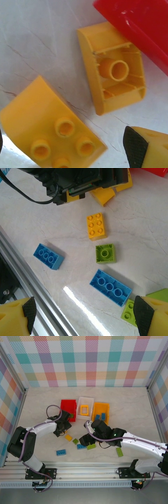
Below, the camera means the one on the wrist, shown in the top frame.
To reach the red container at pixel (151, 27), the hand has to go right.
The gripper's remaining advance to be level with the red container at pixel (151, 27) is 14 mm.
